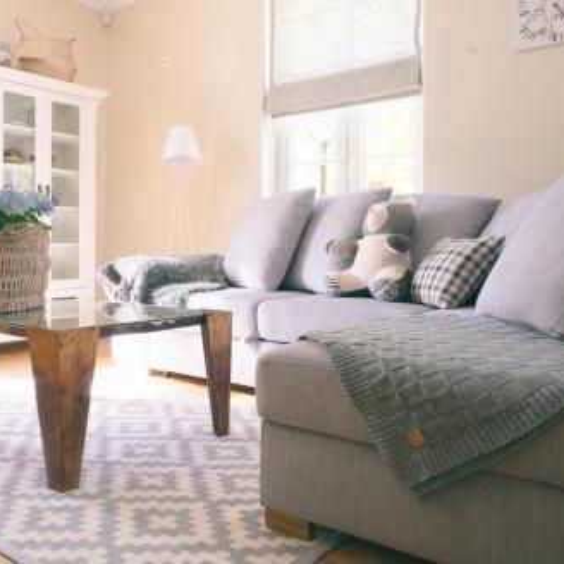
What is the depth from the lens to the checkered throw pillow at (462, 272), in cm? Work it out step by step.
Edge pixels: (412, 300), (503, 237)
True size across the line of sight: about 41.4 cm
Apparent size = sqrt((503 - 412)^2 + (300 - 237)^2) = 111 px
Focal length: about 650 px
Depth = focal length * true size / apparent size = 650 * 41.4 / 111 = 242.4 cm
